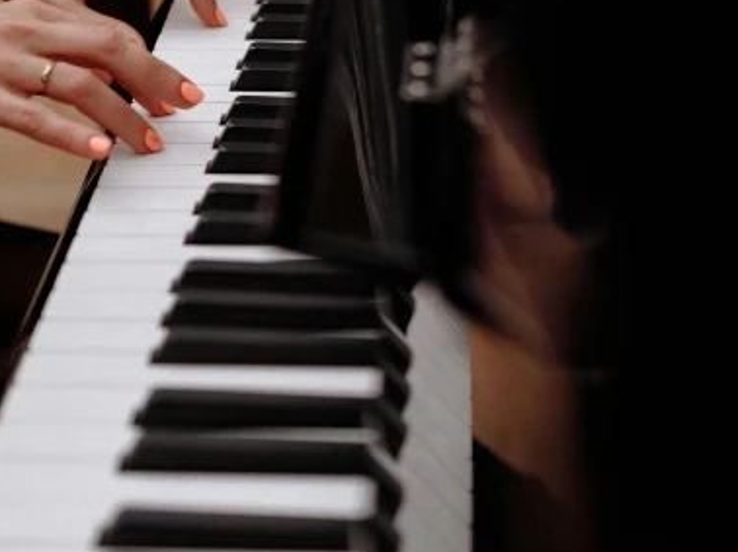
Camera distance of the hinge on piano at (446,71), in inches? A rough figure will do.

22

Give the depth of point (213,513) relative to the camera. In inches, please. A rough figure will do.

20

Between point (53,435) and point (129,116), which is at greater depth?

point (129,116)

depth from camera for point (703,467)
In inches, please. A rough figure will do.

22

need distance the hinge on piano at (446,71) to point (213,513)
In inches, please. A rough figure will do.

7

